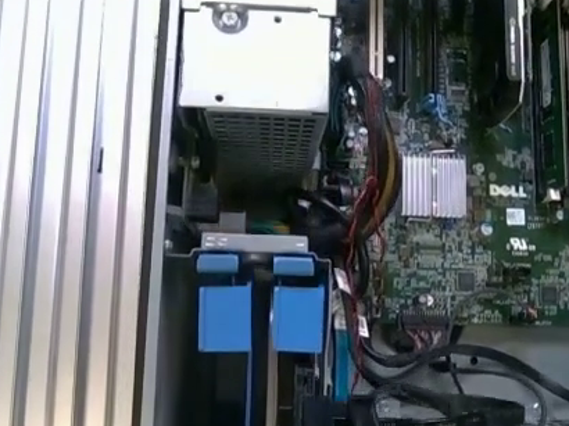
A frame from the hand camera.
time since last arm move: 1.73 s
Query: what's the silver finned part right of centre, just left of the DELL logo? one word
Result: heatsink
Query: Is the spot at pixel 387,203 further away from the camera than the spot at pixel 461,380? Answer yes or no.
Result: No.
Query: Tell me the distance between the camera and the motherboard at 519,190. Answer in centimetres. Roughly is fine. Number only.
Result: 38
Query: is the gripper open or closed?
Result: can't tell, no gripper visible
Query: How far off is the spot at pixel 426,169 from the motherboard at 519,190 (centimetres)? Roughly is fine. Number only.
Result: 7
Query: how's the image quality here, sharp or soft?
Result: It's a bit soft and low-res, with fine board detail blurred.
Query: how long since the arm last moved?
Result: The arm last moved 1.73 s ago.
